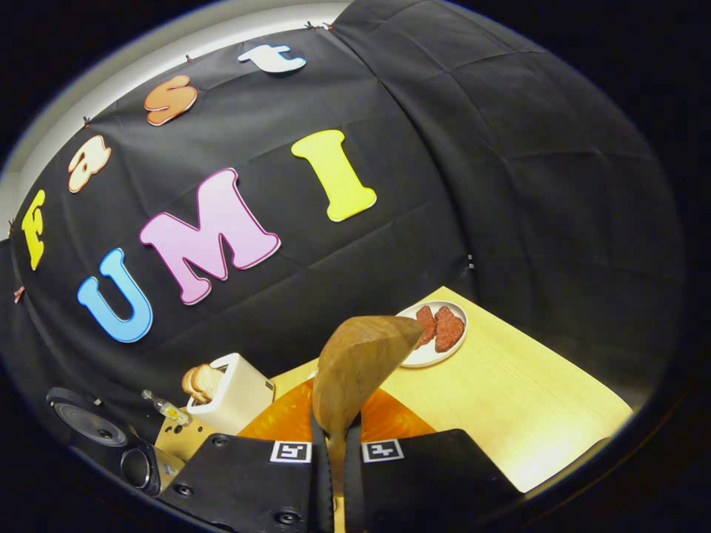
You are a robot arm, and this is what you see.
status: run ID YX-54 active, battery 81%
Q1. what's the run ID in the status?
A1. The run ID is YX-54.

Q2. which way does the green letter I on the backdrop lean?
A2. the I is yellow, not green; its top leans left

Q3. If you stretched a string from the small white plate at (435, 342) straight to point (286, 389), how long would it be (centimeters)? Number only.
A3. 40.2

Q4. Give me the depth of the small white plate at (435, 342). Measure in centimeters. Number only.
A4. 46.0

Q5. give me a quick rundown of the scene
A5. A black gripper is holding a wooden utensil over a light wood table, seen through a fisheye lens. On the table are a white plate with reddish-brown food, a white toaster with bread in it, and something round and orange behind the gripper. Behind it all hangs a black cloth with colorful letters spelling Fast UMI, and a speaker sits at the lower left.

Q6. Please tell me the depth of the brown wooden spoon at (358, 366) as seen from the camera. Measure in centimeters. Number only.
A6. 8.0

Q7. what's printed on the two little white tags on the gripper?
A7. black square marker patterns

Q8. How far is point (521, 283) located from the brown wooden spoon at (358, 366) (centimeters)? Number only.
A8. 86.7

